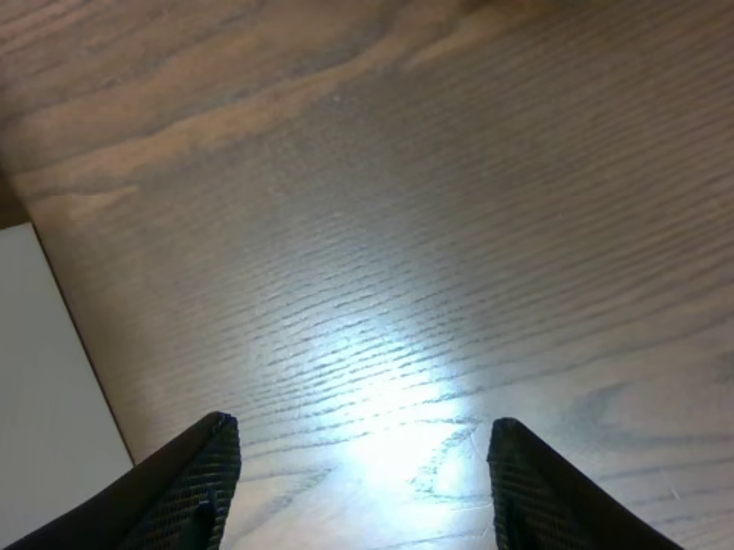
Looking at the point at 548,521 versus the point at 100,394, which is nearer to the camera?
the point at 548,521

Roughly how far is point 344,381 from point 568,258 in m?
0.128

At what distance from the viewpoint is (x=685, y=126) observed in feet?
0.699

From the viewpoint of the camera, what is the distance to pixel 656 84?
0.209 metres

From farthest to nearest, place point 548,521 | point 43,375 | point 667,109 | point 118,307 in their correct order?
point 118,307, point 43,375, point 667,109, point 548,521

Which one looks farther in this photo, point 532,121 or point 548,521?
point 532,121

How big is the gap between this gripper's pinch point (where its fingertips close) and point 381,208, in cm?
15.5

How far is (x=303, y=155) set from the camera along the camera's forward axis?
230mm

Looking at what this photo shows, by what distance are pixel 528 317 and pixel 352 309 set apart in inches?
3.42

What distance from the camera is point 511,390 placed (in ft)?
0.845

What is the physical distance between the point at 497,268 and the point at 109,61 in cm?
20.5

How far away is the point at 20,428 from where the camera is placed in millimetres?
216

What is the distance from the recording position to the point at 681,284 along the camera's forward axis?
0.234 m

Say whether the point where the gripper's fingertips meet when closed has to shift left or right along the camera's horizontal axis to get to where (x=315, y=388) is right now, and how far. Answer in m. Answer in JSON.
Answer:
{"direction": "left", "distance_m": 0.026}

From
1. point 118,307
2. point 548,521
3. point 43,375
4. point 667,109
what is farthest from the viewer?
point 118,307

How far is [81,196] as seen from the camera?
0.245 meters

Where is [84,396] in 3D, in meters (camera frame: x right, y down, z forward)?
(-0.151, 0.065, 0.261)

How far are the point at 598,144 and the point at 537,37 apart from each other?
0.053m

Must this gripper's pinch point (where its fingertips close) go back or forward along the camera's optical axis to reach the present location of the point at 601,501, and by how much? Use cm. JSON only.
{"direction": "back", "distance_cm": 3.1}

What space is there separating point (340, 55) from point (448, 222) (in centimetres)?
8.9

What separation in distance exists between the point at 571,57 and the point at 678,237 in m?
0.095

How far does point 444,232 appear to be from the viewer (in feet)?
0.773

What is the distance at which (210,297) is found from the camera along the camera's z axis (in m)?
0.255

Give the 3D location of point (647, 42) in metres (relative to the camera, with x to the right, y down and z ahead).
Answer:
(0.116, -0.097, 0.205)

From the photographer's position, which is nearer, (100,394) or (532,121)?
(532,121)

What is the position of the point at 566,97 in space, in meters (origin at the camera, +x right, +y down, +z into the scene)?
(0.086, -0.077, 0.214)

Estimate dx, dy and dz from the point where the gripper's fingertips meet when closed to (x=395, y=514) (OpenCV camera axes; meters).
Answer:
(0.018, 0.104, 0.192)
